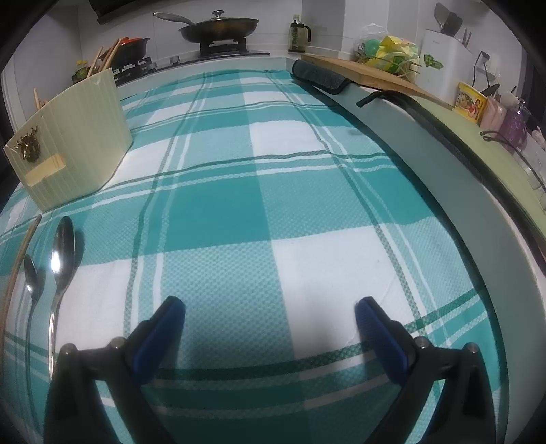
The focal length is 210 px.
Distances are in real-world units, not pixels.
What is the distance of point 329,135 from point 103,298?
0.279 meters

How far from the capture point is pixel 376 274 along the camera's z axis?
0.392 feet

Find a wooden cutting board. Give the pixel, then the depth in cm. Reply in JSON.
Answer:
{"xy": [369, 73], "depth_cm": 21.7}

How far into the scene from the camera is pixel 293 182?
17.0 centimetres

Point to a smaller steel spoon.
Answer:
[33,279]

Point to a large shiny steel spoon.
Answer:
(61, 259)

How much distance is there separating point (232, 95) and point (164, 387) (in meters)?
0.429

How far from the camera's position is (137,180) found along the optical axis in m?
0.179

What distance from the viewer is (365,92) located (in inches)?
7.85

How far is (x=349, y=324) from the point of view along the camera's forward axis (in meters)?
0.102

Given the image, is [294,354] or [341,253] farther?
[341,253]

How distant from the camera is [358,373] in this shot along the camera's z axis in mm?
85

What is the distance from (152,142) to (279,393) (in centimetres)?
29.5

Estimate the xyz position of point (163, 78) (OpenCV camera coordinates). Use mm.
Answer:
(-314, -469, 431)

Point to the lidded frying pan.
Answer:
[218, 25]

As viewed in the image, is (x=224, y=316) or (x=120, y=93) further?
(x=120, y=93)

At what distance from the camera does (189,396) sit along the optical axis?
0.078 m

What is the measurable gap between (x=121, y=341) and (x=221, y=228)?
0.098 metres

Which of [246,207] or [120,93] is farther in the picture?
[120,93]

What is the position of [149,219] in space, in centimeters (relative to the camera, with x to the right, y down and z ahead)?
(-9.5, -1.3, 14.7)

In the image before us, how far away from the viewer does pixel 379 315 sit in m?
0.085
